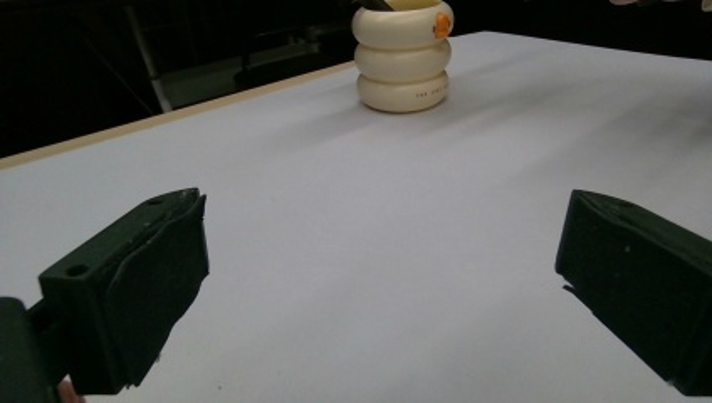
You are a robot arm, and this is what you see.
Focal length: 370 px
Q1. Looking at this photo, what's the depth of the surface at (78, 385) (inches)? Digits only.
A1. 2.5

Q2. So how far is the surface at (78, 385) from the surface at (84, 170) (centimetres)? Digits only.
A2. 35.2

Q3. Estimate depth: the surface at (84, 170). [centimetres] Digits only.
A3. 34.0

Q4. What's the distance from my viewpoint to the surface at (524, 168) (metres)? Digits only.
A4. 0.293

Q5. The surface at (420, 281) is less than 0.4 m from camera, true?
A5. yep

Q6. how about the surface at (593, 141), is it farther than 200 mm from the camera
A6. yep

